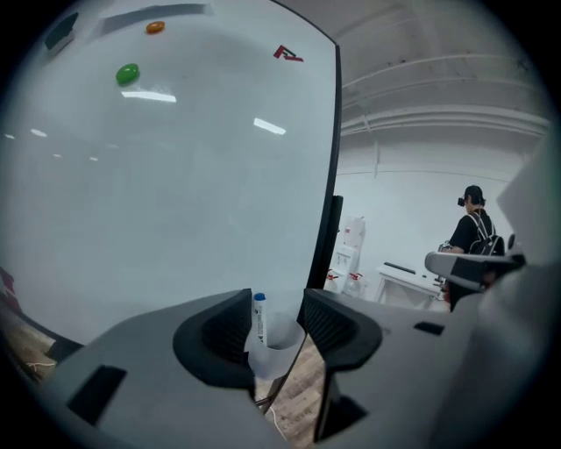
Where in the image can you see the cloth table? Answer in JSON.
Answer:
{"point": null}
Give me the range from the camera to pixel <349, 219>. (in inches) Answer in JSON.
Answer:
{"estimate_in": 80.5}
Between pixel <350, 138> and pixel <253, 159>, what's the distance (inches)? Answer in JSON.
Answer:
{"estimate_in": 124.1}
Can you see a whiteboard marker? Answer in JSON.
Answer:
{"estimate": true}
